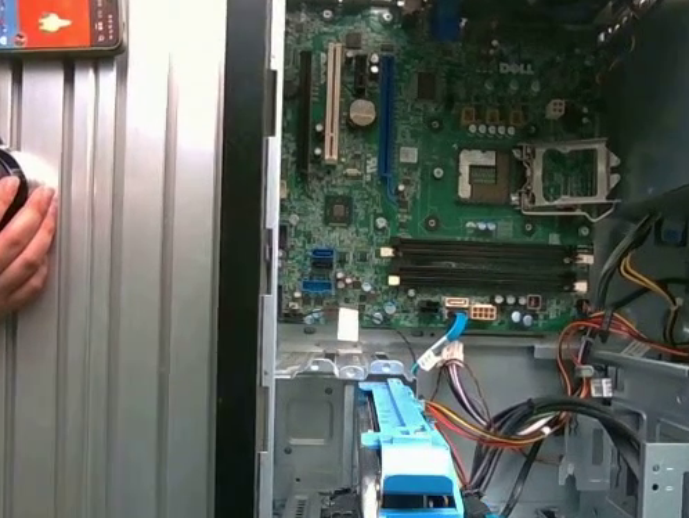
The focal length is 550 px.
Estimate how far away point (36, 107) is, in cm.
42.2
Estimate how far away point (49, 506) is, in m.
0.430
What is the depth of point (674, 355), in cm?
40.3
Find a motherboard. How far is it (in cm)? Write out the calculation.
Pixel: (448, 176)
Opposite edges: (443, 324), (453, 41)
Span in the image = √((453 - 443)² + (324 - 41)²) = 283 px
Actual span ≈ 21.7 cm
Distance from the camera = focal length · actual span / span in the image = 550 · 21.7 / 283 = 42.2 cm
